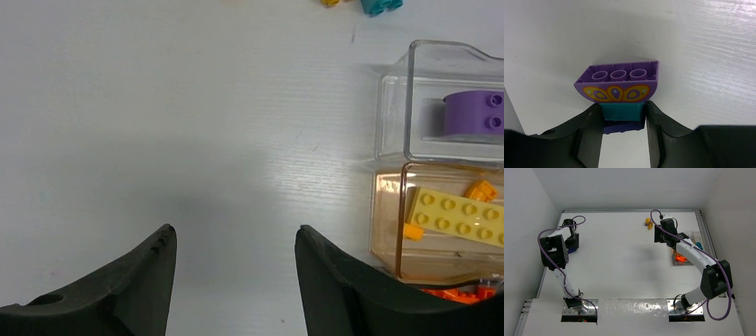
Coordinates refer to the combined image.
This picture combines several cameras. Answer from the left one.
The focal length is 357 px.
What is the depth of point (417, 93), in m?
0.292
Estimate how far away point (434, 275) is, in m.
0.280
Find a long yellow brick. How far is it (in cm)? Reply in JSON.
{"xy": [467, 221], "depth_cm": 27.3}
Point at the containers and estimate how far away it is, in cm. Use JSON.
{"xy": [395, 104], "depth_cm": 29.3}
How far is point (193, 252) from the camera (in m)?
0.299
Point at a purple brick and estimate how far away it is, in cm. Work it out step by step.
Location: (485, 113)
Edge pixels: (484, 89), (484, 135)
Span in the image = 135 - 89 = 46 px
Actual span ≈ 3.3 cm
Distance from the camera = focal length × actual span / span in the image = 357 × 3.3 / 46 = 25.6 cm
